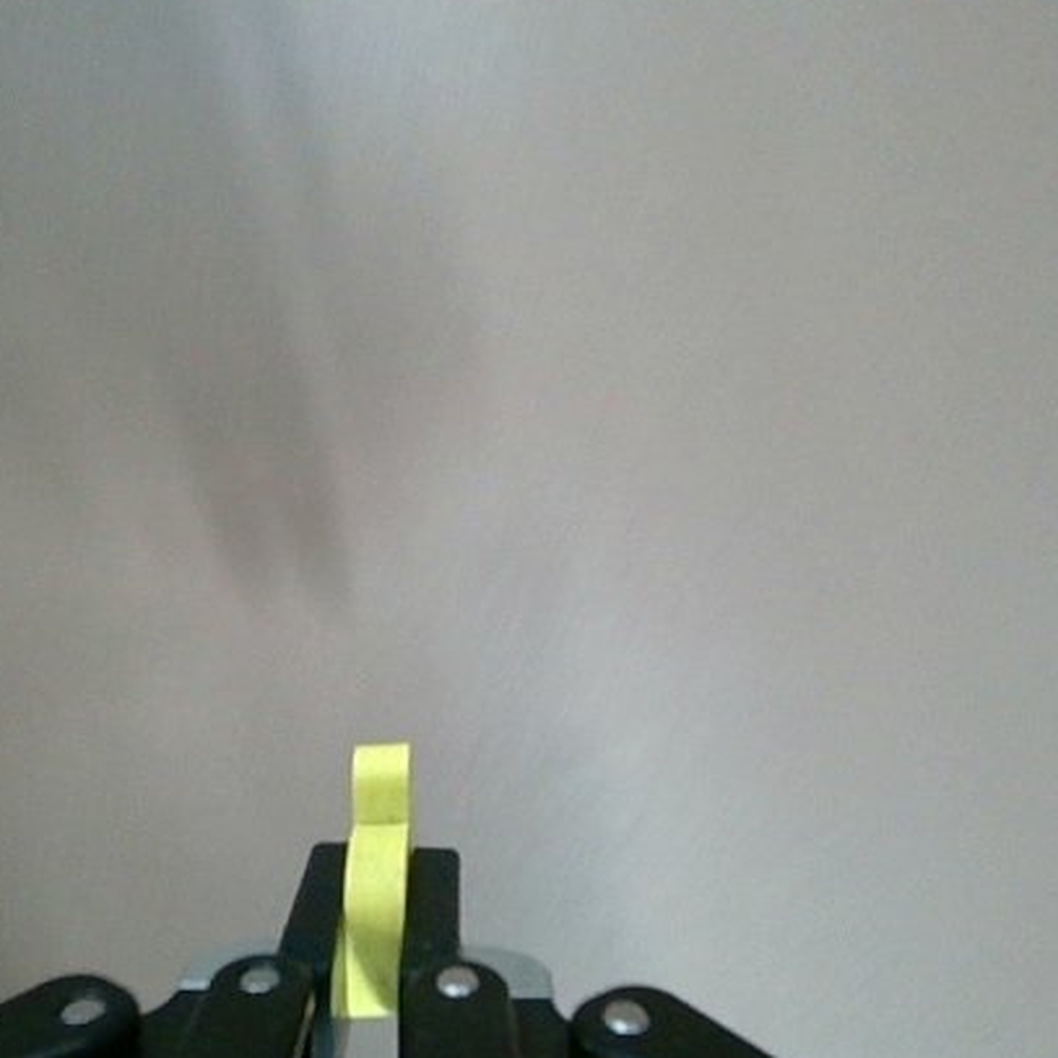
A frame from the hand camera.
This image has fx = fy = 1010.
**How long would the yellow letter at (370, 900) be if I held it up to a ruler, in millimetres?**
around 39mm

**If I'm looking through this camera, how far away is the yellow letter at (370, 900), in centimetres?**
around 13.9cm

